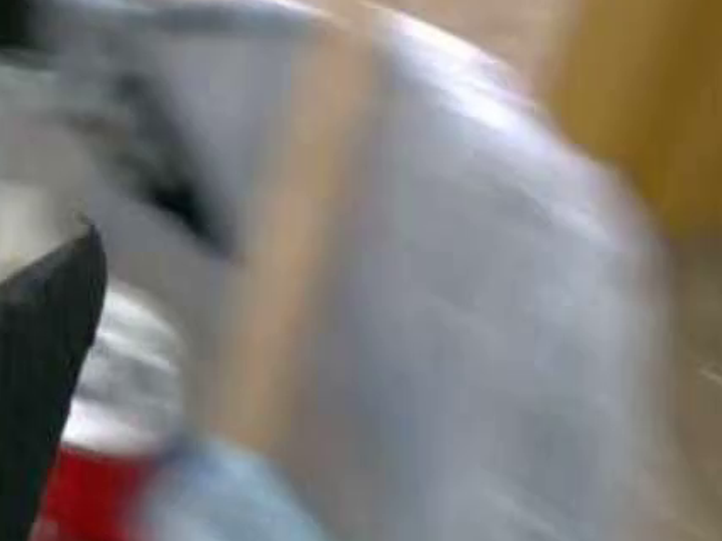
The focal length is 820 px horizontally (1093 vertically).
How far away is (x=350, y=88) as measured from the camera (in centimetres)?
20.7

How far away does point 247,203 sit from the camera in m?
0.250

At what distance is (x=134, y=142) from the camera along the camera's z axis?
0.245 m

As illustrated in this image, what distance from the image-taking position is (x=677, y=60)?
74.3 centimetres

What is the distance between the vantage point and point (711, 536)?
0.656 m

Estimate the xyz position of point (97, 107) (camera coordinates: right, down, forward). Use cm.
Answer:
(-7.6, -3.5, 23.8)

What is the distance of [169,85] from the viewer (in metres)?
0.240

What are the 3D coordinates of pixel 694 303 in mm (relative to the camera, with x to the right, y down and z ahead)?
(334, 25, 816)

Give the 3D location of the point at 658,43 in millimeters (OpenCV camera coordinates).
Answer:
(266, -153, 726)

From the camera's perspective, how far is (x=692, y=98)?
30.66 inches

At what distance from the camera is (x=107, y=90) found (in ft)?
0.775

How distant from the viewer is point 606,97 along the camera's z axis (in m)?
0.745
